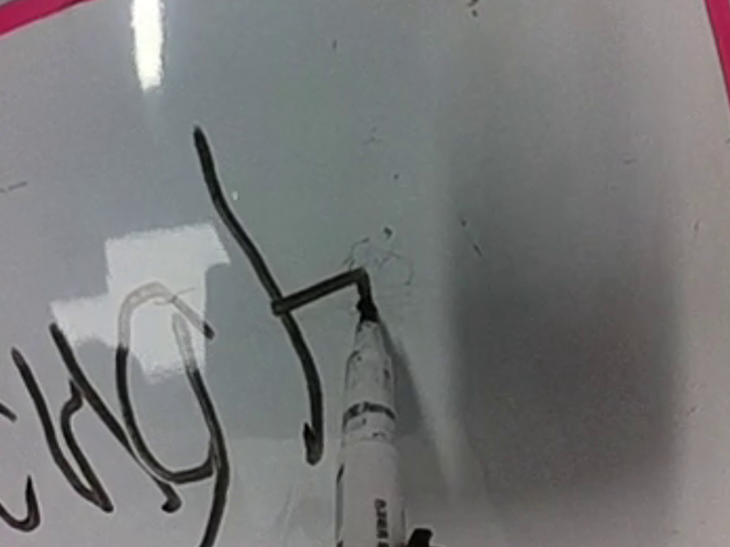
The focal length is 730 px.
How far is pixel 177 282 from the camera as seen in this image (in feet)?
0.43

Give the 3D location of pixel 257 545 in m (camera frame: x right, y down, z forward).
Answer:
(-0.022, 0.057, 0.144)

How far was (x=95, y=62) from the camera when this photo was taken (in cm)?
11.9

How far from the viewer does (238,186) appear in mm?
125

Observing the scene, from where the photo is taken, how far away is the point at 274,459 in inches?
5.45

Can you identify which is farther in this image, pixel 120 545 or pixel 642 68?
pixel 120 545

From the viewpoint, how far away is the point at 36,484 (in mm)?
142

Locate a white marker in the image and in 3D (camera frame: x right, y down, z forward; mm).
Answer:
(371, 470), at (1, 28, 102)

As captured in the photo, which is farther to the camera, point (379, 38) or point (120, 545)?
point (120, 545)

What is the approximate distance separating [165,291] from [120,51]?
4.4 centimetres

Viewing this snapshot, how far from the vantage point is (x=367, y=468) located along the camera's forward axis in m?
0.10

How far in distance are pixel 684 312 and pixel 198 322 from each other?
0.302ft

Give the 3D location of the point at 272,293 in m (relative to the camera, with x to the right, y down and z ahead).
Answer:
(-0.017, 0.004, 0.130)

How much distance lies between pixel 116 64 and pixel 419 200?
5.9cm

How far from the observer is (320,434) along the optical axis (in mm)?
137

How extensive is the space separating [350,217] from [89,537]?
0.09 m

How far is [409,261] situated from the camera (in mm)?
128
